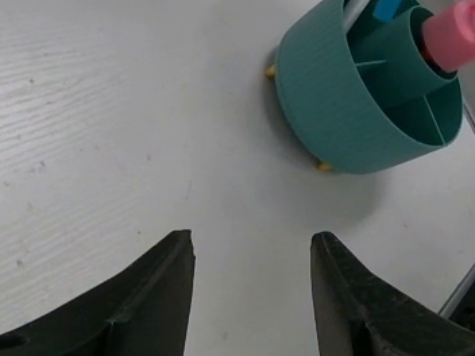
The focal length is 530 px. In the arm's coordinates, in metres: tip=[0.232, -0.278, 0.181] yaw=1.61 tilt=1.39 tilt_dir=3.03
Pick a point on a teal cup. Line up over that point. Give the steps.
Teal cup: at (358, 128)
Spot straight below the gripper: (48, 329)
Offset right in the picture ≈ 0.170 m
Offset up in the picture ≈ 0.149 m
Picture right, in the arm's axes = (cos(yaw), sin(yaw)) = (cos(1.61), sin(1.61)) = (-0.039, 0.999)
Picture up, in the arm's axes = (-sin(yaw), cos(yaw)) = (-0.999, -0.039)
Move = offset right × picture right + offset up × picture up = 0.170 × (-0.039, 0.999) + 0.149 × (-0.999, -0.039) = (-0.155, 0.164) m
Target = tip + move = (0.232, -0.278) + (-0.155, 0.164) = (0.077, -0.114) m
Distance to move = √((-0.155)² + 0.164²) = 0.226 m
Lined up already (within 0.02 m)? 0.226 ≥ 0.02, so no
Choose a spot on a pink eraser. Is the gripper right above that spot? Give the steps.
Pink eraser: at (460, 33)
Spot straight below the gripper: (48, 329)
Offset right in the picture ≈ 0.190 m
Offset up in the picture ≈ 0.194 m
Picture right, in the arm's axes = (cos(yaw), sin(yaw)) = (cos(1.61), sin(1.61)) = (-0.039, 0.999)
Picture up, in the arm's axes = (-sin(yaw), cos(yaw)) = (-0.999, -0.039)
Move = offset right × picture right + offset up × picture up = 0.190 × (-0.039, 0.999) + 0.194 × (-0.999, -0.039) = (-0.201, 0.182) m
Target = tip + move = (0.232, -0.278) + (-0.201, 0.182) = (0.031, -0.096) m
Distance to move = √((-0.201)² + 0.182²) = 0.271 m
Lined up (within 0.02 m)? 0.271 ≥ 0.02, so no
